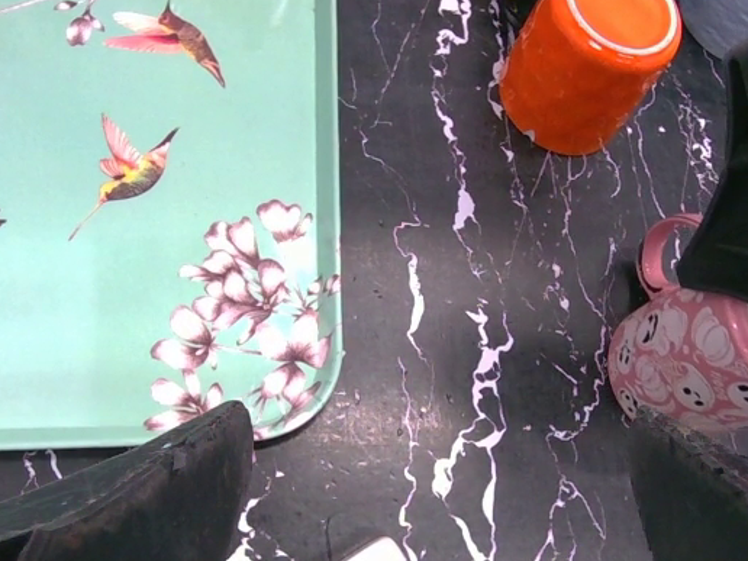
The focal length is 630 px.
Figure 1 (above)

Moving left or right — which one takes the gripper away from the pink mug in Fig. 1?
left
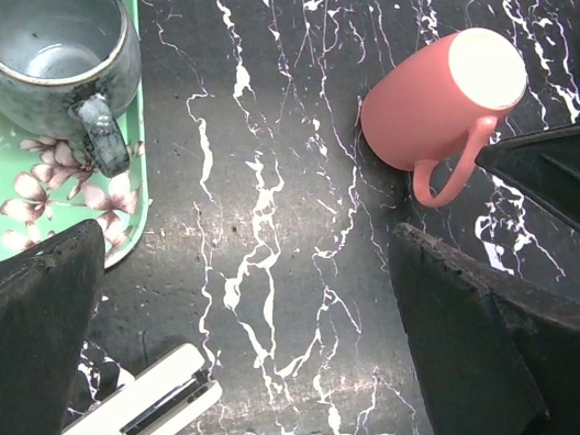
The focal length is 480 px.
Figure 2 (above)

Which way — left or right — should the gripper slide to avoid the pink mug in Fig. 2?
left
